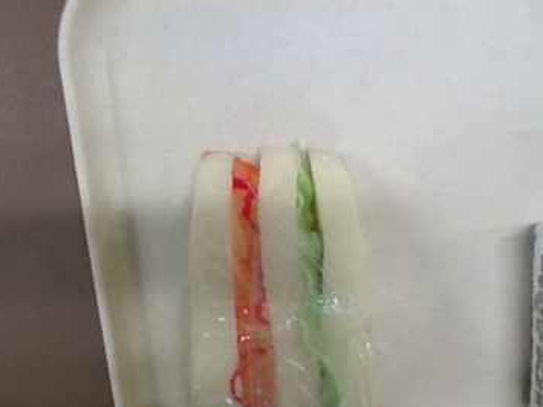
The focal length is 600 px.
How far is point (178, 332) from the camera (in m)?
0.219
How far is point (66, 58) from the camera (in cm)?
18.7
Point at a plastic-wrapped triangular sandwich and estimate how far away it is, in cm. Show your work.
Position in the image: (279, 374)
Edge pixels: (188, 397), (370, 397)
Size in pixels = 370 - 188 = 182 px
Real size ≈ 4.7 cm
Distance = focal length * real size / size in pixels = 600 * 4.7 / 182 = 15.5 cm
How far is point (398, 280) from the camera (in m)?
0.213
